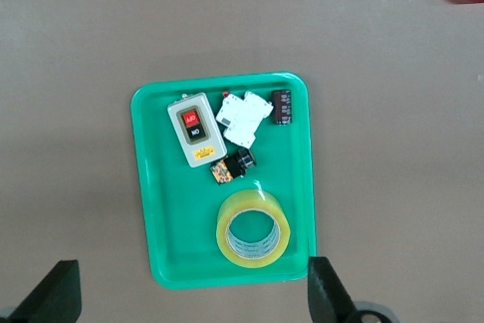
Question: Scanned at equal distance, which of the green tray near (182, 197) or the tape would fill fewer pixels of a time-of-flight sensor's image?
Answer: the tape

Question: Which would more easily pass through a narrow gap, the green tray near (182, 197) or the tape?
Answer: the tape

